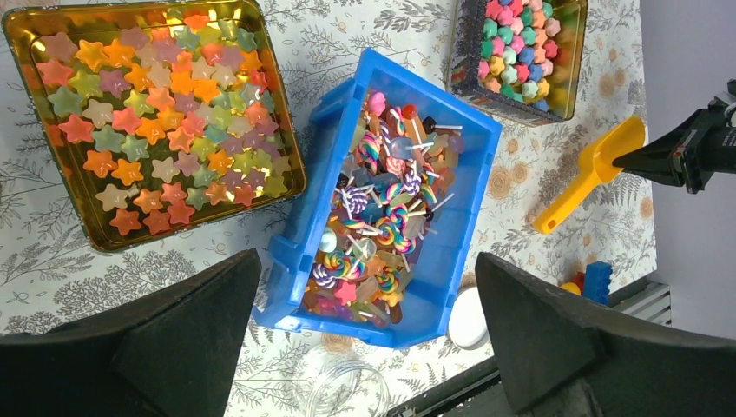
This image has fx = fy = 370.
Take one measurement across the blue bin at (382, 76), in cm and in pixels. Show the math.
True size ~ 24.4 cm
Edges: (345, 336), (415, 75)
Size in the image = sqrt((415 - 345)**2 + (336 - 75)**2) = 270 px
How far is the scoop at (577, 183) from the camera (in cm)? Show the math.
True size ~ 22.4 cm
Edges: (534, 227), (641, 120)
Size in the image = sqrt((641 - 534)**2 + (227 - 120)**2) = 151 px
Depth = focal length * true size / size in the image = 370 * 22.4 / 151 = 54.9 cm
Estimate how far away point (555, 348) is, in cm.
8.5
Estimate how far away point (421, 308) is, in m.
0.36
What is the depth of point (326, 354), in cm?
40.6
